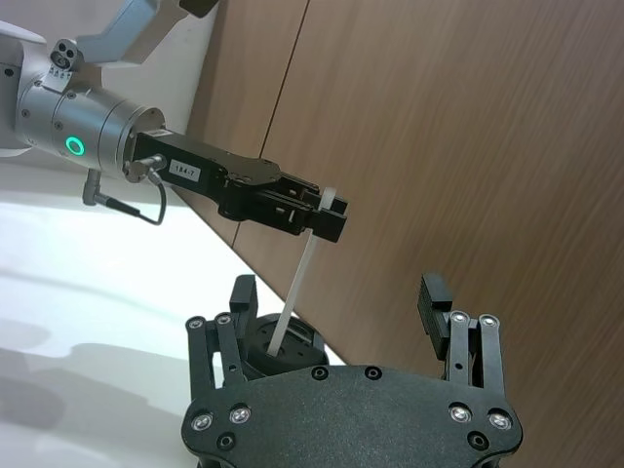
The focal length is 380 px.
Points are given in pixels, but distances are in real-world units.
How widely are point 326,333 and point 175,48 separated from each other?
0.886m

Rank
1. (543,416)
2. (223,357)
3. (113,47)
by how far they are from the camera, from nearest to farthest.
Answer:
1. (223,357)
2. (113,47)
3. (543,416)

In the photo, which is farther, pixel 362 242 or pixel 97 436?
pixel 362 242

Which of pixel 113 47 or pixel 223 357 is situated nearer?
pixel 223 357

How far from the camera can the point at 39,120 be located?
0.253 meters

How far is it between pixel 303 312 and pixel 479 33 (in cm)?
43.8

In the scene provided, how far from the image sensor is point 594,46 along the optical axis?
340 millimetres

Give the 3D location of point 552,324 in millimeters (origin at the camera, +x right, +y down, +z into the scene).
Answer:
(219, 83, 348)

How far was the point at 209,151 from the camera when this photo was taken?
271 mm

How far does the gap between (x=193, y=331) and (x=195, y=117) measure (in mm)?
1023

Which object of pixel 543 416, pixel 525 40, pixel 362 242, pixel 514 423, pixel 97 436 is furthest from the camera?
pixel 362 242

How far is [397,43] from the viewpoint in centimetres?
51.4

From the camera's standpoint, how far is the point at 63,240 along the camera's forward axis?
593 mm

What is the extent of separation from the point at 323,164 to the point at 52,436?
46.2 cm

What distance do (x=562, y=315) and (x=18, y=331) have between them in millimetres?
528

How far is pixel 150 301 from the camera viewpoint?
0.518 meters

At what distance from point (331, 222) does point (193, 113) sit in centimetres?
96.1

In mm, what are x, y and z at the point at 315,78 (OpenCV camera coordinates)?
(3, -262, 646)

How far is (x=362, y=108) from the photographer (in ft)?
1.812

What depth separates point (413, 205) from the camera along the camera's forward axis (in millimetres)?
470

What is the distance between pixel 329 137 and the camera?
60.0 cm

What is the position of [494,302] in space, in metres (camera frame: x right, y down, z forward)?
(0.184, 0.071, 0.388)

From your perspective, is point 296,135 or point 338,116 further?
point 296,135
